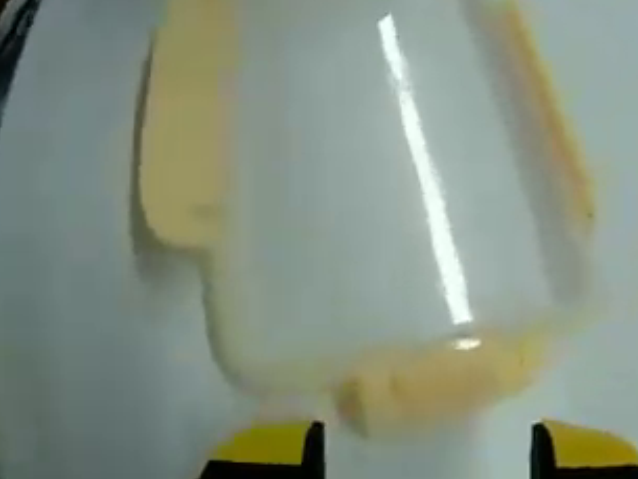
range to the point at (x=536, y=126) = 17.2 centimeters
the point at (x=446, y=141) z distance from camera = 16.5 centimeters
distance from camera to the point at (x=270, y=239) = 14.8 centimeters
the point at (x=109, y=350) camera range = 13.2 centimeters
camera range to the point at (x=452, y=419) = 13.2 centimeters
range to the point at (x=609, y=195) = 16.4 centimeters
